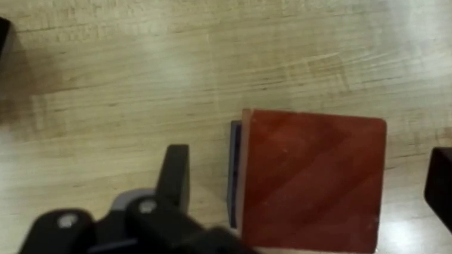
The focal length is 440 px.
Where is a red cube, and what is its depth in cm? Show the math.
Pixel: (316, 182)
Edges: (301, 249), (310, 112)
Size in pixels = sqrt((310 - 301)^2 + (249 - 112)^2) = 137 px
Real size ≈ 5.0 cm
Depth = focal length * real size / size in pixels = 440 * 5.0 / 137 = 16.1 cm
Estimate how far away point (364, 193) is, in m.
0.160
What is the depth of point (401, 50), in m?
0.259
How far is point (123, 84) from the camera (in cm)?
25.6
